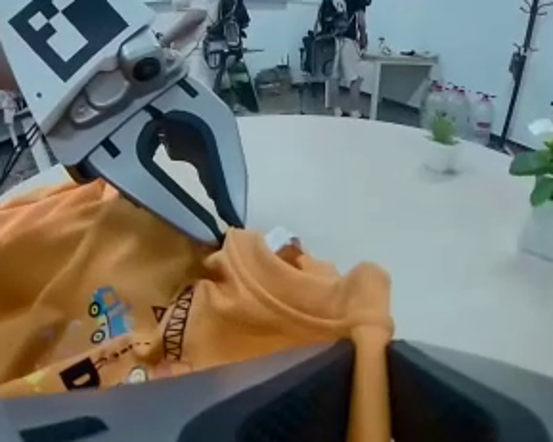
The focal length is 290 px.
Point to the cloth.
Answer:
(368, 389)

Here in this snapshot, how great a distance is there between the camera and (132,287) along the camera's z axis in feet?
0.671

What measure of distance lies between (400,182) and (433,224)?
101mm

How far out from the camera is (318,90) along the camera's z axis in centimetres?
433.3

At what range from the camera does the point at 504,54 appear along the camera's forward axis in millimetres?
1852

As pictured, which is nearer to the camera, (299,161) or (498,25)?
(299,161)

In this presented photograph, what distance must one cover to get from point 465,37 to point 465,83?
502 millimetres

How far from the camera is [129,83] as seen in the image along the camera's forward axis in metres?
0.183

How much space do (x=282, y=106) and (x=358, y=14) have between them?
5.280ft

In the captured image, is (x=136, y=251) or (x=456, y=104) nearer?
(x=136, y=251)

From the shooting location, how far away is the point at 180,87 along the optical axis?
20.6 centimetres

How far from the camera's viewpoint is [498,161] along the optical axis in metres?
0.388

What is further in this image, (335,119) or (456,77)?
(456,77)

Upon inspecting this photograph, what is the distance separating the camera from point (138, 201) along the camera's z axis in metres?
0.187

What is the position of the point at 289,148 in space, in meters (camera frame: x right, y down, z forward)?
(0.019, -0.122, 0.483)

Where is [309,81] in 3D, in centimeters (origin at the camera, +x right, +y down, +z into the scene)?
(43.9, -229.8, 446.3)

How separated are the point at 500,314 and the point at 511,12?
10.129 ft

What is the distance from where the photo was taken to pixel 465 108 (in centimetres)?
225.5
